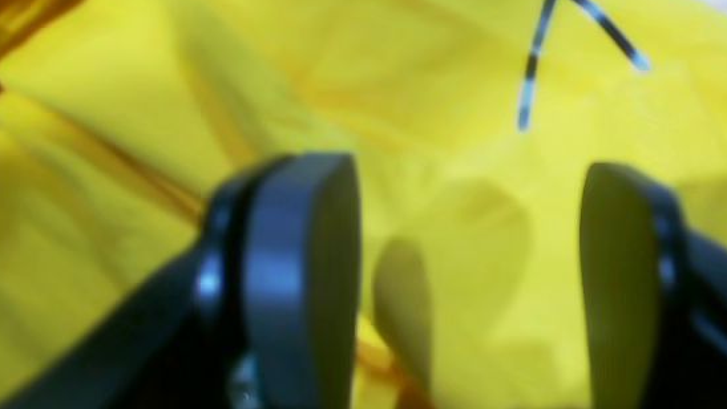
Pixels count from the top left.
how much farther is the surface at 69,32 compared to the surface at 428,307
Round it.
Answer: About 1 inch further away.
ok so the surface at 247,397 and the surface at 725,11, which one is further away from the camera in this shot
Answer: The farther one is the surface at 725,11.
Depth reading at the surface at 311,117? Round it.
Answer: Roughly 7 inches.
Give me the depth of the surface at 88,4. Round it.
Answer: 8 inches or so.
What's the depth to the surface at 533,67? Round it.
Answer: It's roughly 7 inches from the lens.
Calculate the distance from the surface at 533,67 to the surface at 247,397. Round it.
Answer: They're about 5 inches apart.
What's the distance between the surface at 428,307 and the surface at 725,11? Round it.
Answer: Looks like 4 inches.
